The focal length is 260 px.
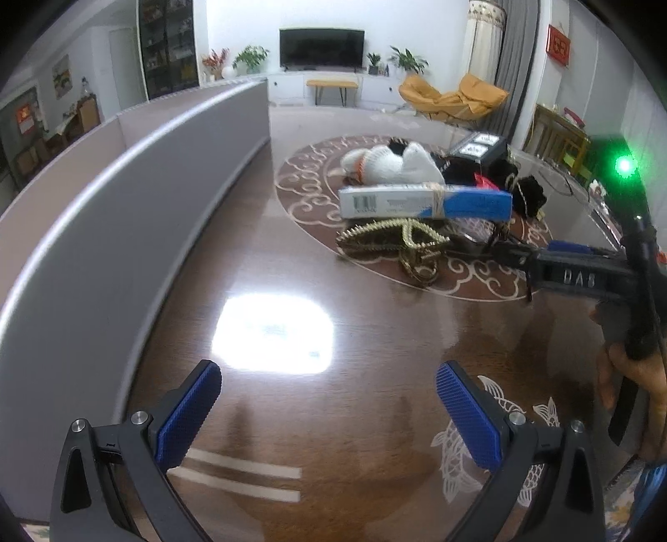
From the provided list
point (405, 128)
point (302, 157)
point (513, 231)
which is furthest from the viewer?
point (405, 128)

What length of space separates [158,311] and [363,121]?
485 millimetres

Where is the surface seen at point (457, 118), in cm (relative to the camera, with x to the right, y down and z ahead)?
(102.6, -134.1, 151.3)

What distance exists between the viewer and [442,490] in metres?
0.10

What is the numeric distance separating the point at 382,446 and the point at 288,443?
2.02 inches

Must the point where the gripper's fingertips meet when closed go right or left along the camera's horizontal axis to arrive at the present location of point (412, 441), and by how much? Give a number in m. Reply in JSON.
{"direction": "right", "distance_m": 0.048}

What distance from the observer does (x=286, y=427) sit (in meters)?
0.12

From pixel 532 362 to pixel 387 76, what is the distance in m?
3.05

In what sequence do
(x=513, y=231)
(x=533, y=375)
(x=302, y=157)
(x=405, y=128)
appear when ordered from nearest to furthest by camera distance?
(x=533, y=375) → (x=513, y=231) → (x=302, y=157) → (x=405, y=128)

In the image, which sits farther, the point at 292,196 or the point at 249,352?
the point at 292,196

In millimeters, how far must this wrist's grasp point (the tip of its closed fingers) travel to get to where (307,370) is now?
24

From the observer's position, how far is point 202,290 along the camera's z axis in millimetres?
177

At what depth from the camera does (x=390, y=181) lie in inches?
9.19

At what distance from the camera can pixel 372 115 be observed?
18.52 inches

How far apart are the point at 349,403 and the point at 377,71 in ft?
10.17

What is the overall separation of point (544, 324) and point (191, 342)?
28.5 cm

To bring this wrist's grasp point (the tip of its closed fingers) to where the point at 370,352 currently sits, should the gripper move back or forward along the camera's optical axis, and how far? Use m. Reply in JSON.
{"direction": "forward", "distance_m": 0.023}

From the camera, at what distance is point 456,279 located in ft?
0.63

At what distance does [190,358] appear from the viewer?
14.5 cm

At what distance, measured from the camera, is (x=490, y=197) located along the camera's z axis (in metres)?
0.17

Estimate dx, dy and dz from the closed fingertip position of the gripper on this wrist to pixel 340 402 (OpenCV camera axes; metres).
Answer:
(0.007, 0.030, 0.005)

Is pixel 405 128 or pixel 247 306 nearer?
pixel 247 306

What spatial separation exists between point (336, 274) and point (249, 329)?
0.243 feet

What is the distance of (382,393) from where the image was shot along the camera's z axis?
0.14 metres

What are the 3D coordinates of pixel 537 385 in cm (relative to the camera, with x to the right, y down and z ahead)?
(15.8, 7.4, 13.4)

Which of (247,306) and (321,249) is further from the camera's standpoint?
(321,249)

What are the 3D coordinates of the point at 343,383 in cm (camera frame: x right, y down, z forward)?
(0.9, 5.6, 14.2)
